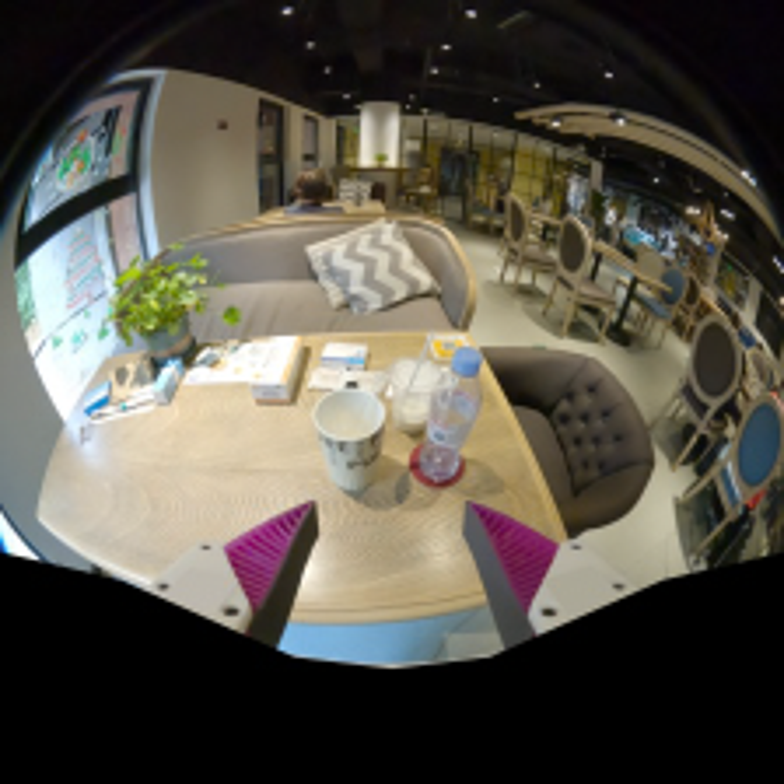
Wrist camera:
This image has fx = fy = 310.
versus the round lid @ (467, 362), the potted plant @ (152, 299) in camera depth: farther
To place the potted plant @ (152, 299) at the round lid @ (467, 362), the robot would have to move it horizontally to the right in the image.
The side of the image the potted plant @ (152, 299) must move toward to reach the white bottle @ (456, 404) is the right.
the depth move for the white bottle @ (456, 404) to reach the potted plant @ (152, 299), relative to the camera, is farther
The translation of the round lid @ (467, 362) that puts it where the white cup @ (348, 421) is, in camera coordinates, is 13.7 centimeters left, 7.2 centimeters down and 11.6 centimeters forward.
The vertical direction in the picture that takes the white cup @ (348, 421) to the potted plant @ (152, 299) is up.
